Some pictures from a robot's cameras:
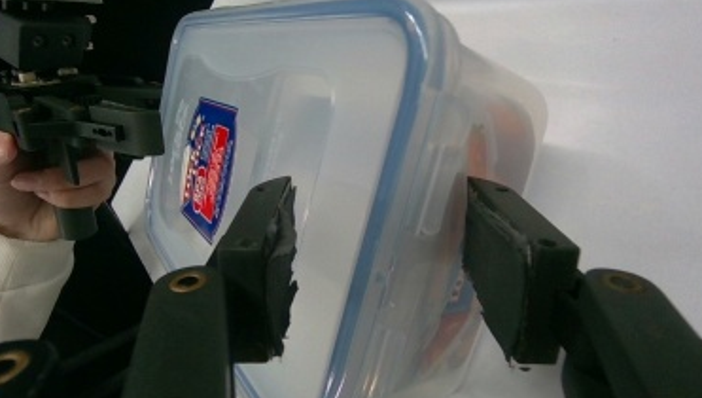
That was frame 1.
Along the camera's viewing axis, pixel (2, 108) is 22.3 cm out.
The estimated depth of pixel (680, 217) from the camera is 12.8 cm.
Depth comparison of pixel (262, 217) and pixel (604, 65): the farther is pixel (604, 65).
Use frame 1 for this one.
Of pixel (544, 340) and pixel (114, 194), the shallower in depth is pixel (544, 340).
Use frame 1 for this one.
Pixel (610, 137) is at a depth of 14.7 cm.
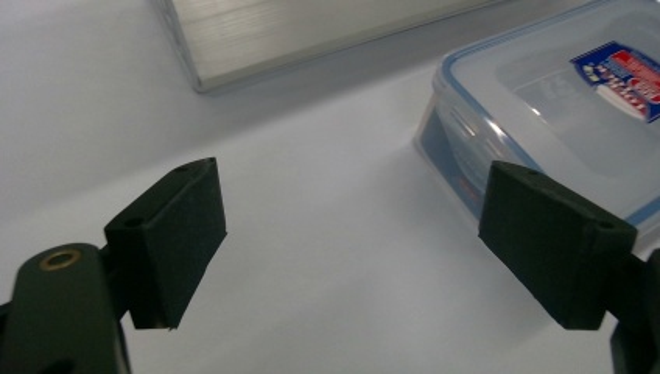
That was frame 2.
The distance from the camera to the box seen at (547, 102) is 18.3 cm.
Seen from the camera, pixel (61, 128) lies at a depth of 22.2 cm.
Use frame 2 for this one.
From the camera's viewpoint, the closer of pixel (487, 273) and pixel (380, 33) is pixel (487, 273).
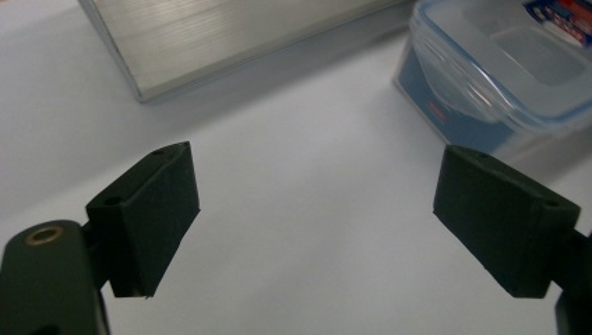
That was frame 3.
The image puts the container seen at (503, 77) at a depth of 18.5 cm.
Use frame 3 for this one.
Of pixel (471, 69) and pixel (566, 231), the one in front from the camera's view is pixel (566, 231).
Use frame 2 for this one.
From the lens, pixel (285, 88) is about 26.1 cm away.
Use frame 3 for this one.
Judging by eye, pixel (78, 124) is 23.0 cm from the camera.
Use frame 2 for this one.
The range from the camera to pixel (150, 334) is 16.7 cm.
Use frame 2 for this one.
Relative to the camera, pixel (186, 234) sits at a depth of 8.4 cm.
